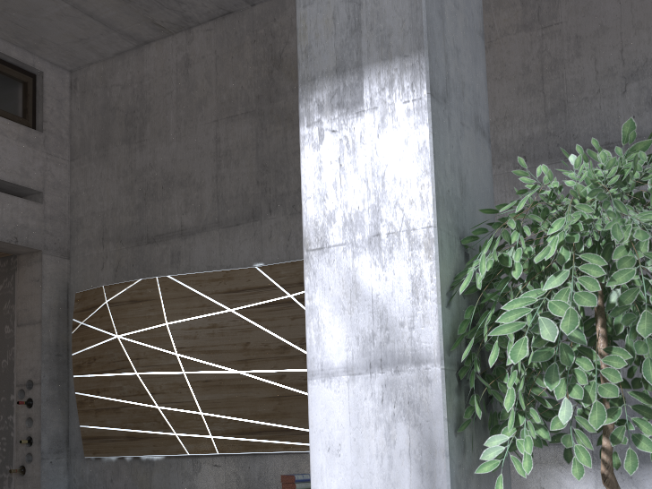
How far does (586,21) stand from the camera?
18.1 ft

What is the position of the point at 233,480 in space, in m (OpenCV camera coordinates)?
(-0.76, 1.93, 6.26)

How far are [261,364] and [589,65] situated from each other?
3250 millimetres

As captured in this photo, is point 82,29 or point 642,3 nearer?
point 642,3

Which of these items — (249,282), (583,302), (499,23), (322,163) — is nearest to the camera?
(583,302)

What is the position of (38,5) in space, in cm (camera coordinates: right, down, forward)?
(-241, -198, 699)

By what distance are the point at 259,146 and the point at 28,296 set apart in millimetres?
2668

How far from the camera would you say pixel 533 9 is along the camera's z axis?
226 inches

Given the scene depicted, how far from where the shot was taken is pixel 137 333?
6652 mm

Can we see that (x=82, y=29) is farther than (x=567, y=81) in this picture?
Yes

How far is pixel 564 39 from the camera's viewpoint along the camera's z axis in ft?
18.3

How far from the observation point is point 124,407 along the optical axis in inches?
265

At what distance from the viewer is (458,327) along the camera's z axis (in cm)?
199

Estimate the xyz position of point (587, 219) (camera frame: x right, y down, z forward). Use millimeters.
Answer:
(597, -55, 1802)

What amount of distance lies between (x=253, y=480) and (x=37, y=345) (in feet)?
8.30

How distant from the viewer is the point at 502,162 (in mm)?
5620

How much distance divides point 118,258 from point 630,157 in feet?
19.7

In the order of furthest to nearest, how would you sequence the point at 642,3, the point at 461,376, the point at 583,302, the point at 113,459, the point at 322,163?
the point at 113,459 → the point at 642,3 → the point at 322,163 → the point at 461,376 → the point at 583,302

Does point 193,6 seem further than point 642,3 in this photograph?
Yes

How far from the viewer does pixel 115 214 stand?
24.6 ft

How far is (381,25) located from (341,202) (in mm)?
494

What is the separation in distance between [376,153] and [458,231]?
0.31 m

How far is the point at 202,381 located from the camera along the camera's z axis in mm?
6398
